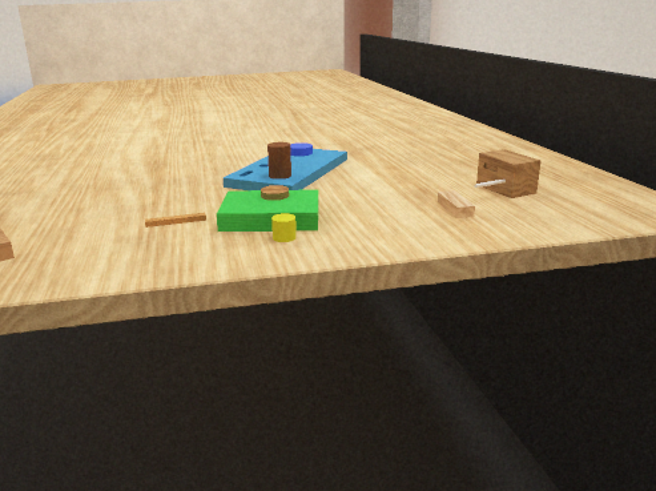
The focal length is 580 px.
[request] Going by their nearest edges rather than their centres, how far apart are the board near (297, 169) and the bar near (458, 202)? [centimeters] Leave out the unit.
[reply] 18.0
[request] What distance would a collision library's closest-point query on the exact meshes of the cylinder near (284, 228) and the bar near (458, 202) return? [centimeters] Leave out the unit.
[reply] 18.9
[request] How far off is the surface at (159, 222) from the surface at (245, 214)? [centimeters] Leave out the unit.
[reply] 10.8
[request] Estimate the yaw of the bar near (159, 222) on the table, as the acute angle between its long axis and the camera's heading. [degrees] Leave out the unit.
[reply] 73
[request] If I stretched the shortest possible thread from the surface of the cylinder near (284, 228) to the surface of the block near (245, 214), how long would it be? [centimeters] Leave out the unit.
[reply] 0.7
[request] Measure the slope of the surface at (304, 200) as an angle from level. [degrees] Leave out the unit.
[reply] 0
